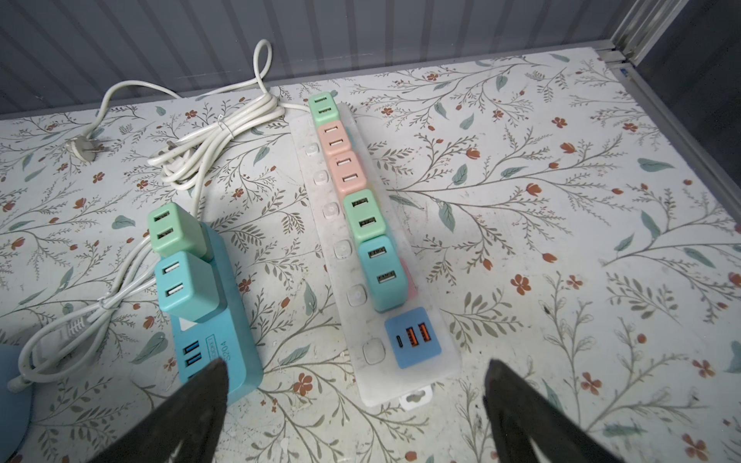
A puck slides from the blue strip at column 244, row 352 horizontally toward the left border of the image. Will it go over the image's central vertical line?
No
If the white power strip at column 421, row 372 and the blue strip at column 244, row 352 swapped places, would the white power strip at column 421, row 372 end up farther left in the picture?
Yes
